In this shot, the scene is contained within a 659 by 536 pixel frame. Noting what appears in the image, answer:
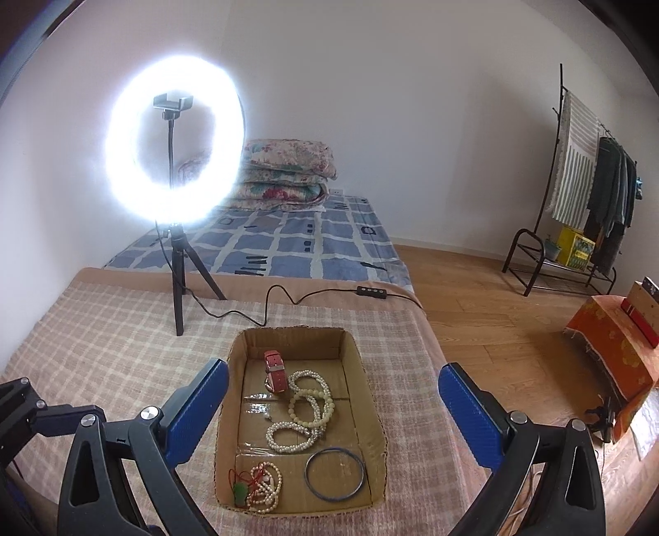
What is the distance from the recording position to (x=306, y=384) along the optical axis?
355 mm

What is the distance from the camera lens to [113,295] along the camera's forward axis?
460mm

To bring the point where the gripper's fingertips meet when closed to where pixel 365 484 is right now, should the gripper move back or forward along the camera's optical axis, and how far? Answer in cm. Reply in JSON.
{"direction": "forward", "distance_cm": 9.9}

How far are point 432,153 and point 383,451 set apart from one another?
1.659 metres

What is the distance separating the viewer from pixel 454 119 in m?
1.232

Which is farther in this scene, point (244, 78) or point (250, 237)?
point (244, 78)

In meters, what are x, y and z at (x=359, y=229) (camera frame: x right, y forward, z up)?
(0.115, 1.012, 0.232)

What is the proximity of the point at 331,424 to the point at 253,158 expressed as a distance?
103.4 cm

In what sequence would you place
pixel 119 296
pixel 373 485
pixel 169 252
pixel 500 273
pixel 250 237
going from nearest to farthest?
pixel 373 485 → pixel 119 296 → pixel 169 252 → pixel 250 237 → pixel 500 273

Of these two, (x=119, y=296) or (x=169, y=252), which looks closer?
(x=119, y=296)

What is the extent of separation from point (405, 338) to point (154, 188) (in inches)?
20.86

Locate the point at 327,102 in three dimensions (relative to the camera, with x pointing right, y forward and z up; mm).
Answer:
(-23, 1231, 1102)

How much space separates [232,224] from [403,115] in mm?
1207

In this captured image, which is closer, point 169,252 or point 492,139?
point 169,252

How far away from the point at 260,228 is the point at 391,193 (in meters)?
0.986

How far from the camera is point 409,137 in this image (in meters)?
1.337

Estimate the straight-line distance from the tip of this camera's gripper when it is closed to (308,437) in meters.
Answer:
0.219

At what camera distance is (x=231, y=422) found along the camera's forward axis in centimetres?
26.1

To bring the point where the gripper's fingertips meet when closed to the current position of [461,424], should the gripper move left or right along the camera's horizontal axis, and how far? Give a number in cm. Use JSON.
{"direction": "right", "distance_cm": 5.0}

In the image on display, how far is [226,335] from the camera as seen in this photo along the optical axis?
0.427 meters

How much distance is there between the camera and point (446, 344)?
3.082 feet

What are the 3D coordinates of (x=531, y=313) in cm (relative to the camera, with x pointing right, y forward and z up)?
(120.2, 116.7, -15.9)

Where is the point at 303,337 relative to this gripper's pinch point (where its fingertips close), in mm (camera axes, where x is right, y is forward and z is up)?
(-44, 255, -42)

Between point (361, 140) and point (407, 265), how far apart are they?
0.824 metres

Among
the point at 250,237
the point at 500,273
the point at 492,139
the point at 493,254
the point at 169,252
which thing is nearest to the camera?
the point at 169,252

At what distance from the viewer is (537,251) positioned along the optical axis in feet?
4.478

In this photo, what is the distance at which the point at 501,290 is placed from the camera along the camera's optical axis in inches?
53.44
